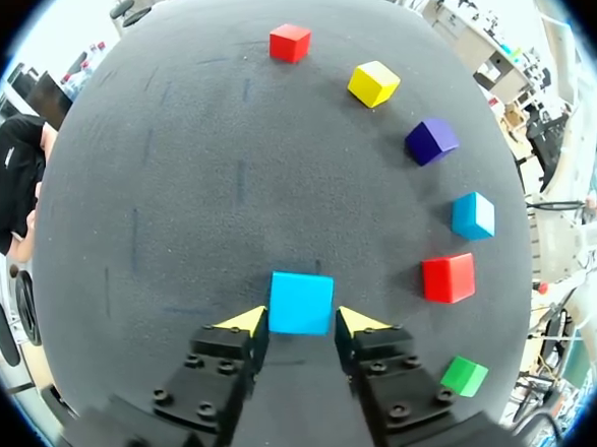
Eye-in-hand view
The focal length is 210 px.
Operator: Give me the depth of pixel <254, 82>.
Robot: 6.3 in
Operator: Give me the depth of pixel <267, 78>.
Robot: 6.4 in
Operator: Give me the depth of pixel <344, 397>.
Robot: 4.5 in
Operator: Give me the depth of pixel <230, 79>.
Robot: 6.3 in
Operator: Give me the depth of pixel <347, 368>.
Robot: 2.9 in
Operator: Give me the depth of pixel <301, 246>.
Robot: 5.3 in
Operator: What's the depth to pixel <186, 327>?
Robot: 4.6 in
